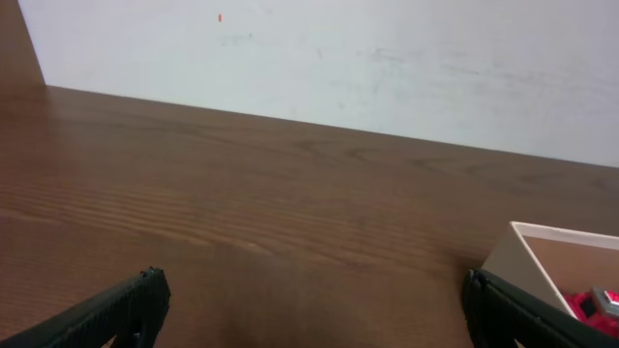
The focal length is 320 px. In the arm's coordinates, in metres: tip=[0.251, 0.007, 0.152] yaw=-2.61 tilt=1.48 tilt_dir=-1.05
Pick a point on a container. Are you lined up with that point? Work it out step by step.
Container: pixel (527, 253)
Spot straight below the gripper: below the image
Gap right in the image ≈ 0.161 m
Gap up in the image ≈ 0.094 m
Image right, in the arm's axes = (cos(yaw), sin(yaw)) = (cos(-2.61), sin(-2.61)) = (-0.862, -0.507)
Image up, in the arm's axes = (-sin(yaw), cos(yaw)) = (0.507, -0.862)
Move = gap right × image right + gap up × image up = 0.161 × (-0.862, -0.507) + 0.094 × (0.507, -0.862) = (-0.091, -0.163) m
Target = tip + move = (0.251, 0.007) + (-0.091, -0.163) = (0.160, -0.156) m
Length of the move = √((-0.091)² + (-0.163)²) = 0.187 m
Lined up (within 0.02 m)? 0.187 ≥ 0.02, so no
